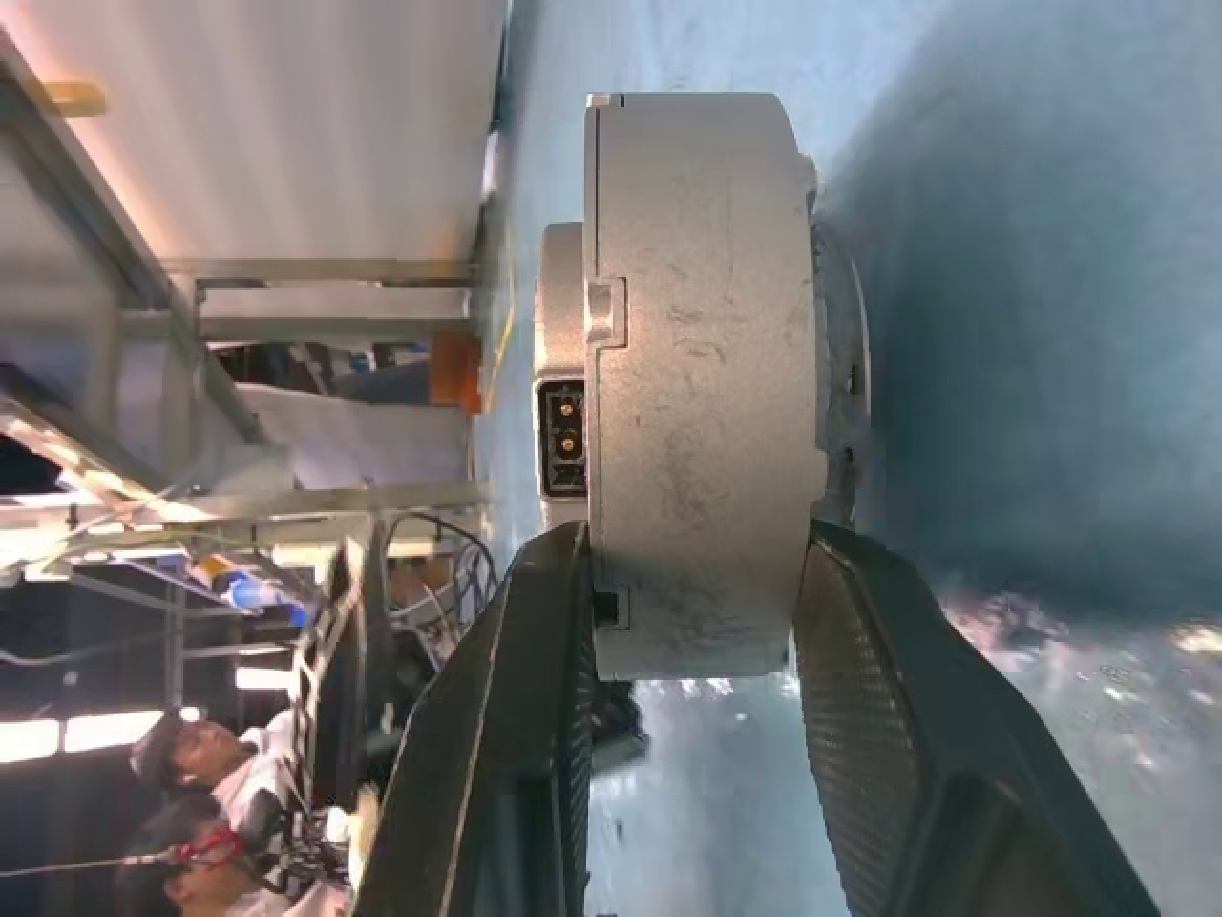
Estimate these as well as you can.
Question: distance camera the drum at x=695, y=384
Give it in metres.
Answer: Maybe 0.085 m.

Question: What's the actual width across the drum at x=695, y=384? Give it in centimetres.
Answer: Roughly 4.7 cm.

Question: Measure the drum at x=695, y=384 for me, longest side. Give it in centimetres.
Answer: 7.5 cm.

